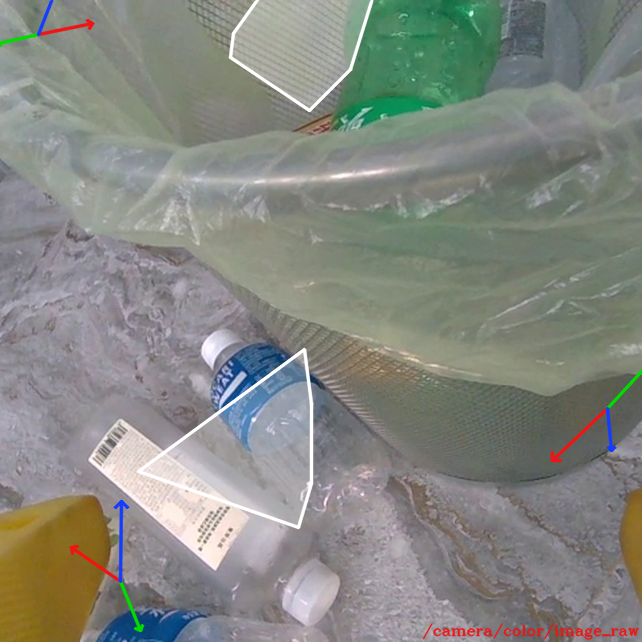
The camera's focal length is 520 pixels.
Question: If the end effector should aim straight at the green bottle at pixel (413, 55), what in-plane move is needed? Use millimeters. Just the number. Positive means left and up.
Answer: (-19, 79)

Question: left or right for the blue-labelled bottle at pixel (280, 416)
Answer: left

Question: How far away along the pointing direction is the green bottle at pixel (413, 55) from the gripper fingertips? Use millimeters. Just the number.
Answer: 144

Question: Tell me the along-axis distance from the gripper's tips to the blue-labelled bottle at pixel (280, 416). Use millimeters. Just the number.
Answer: 189

